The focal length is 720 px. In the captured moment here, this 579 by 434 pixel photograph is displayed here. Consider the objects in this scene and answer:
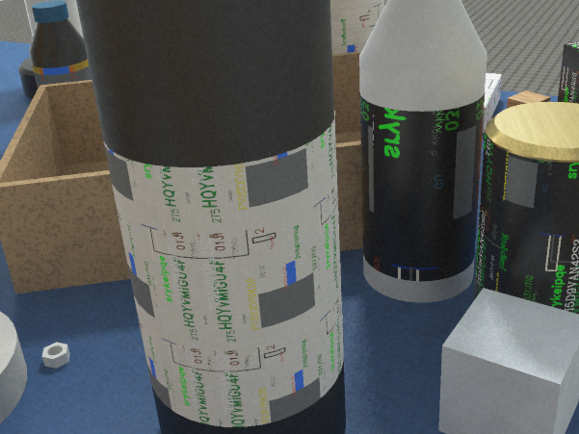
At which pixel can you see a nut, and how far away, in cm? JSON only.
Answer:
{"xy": [56, 355], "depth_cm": 39.2}

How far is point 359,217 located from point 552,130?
6.52 inches

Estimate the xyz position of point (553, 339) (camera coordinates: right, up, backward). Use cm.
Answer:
(11.3, -5.2, -31.3)

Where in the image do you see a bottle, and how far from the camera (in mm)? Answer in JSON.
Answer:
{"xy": [421, 130], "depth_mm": 373}

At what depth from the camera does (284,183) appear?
0.248 m

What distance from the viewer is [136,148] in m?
0.242

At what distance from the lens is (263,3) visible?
0.713 feet

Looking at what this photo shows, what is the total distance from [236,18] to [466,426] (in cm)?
21.2

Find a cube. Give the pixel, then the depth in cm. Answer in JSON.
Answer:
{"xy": [513, 376], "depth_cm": 30.0}

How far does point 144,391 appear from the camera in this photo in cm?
37.3

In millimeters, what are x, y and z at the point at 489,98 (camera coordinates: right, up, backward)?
(179, 106, -644)

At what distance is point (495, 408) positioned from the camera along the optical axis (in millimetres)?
312

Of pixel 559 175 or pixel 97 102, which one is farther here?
pixel 559 175

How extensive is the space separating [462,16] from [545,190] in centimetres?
10.4

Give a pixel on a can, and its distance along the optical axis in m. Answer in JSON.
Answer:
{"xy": [554, 207], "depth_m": 0.321}

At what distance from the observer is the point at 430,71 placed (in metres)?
0.359

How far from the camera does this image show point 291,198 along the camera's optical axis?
0.252m

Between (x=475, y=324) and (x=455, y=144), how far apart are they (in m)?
0.102

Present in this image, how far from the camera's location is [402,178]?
1.279 feet
